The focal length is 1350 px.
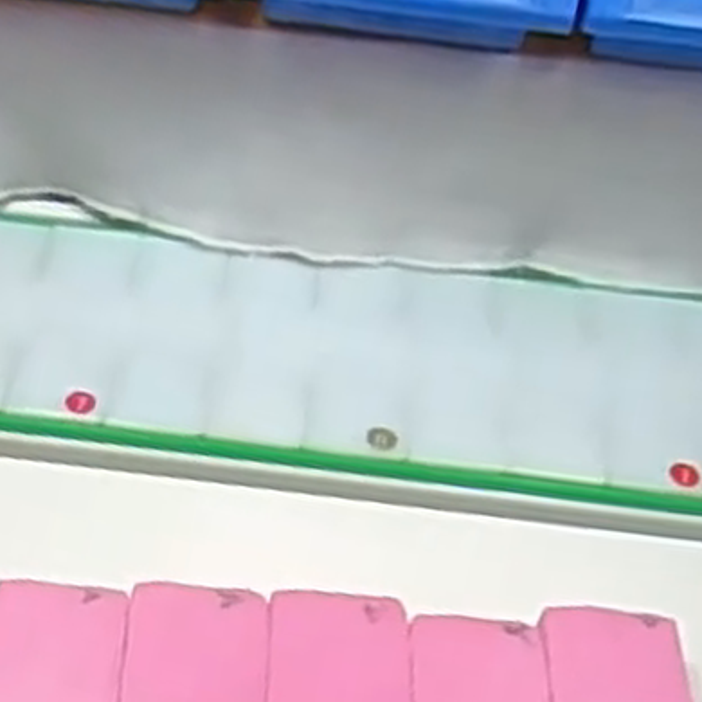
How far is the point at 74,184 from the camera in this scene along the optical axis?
0.582 metres

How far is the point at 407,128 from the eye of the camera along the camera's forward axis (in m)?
0.565

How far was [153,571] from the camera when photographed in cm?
44.2

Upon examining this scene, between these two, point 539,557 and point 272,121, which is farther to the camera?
point 272,121

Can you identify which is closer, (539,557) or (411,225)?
(539,557)

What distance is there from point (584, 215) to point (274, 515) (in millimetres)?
211

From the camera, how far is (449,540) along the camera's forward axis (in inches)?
18.81

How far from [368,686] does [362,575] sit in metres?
0.044

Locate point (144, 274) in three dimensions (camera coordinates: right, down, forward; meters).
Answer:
(-0.085, -0.032, 0.561)

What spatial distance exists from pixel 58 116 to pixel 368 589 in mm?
247

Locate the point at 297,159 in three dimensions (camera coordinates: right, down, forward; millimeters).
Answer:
(-22, -78, 568)

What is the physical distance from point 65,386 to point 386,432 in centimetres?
12.3

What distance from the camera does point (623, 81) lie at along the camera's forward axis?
55.9 centimetres

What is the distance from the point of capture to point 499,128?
0.569 metres

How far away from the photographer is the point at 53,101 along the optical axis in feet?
1.842

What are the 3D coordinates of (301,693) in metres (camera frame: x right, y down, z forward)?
(-0.015, 0.108, 0.417)

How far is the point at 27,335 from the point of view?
0.522 m

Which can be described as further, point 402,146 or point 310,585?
point 402,146

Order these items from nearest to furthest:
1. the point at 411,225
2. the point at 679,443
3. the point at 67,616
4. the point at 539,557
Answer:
1. the point at 67,616
2. the point at 539,557
3. the point at 679,443
4. the point at 411,225

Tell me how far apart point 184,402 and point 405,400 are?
8.6 cm

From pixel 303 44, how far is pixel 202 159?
0.209ft

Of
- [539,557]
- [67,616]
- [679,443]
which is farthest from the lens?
[679,443]

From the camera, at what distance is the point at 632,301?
597 millimetres
